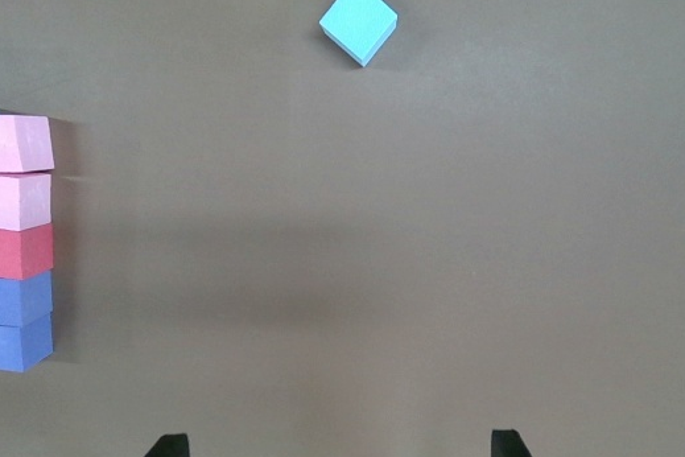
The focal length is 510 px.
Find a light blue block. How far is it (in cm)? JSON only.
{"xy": [359, 21], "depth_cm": 53.7}
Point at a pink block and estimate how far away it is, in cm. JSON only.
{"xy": [4, 143], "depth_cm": 56.6}
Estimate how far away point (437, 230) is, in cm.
64.5
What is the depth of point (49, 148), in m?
0.622
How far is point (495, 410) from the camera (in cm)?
70.0
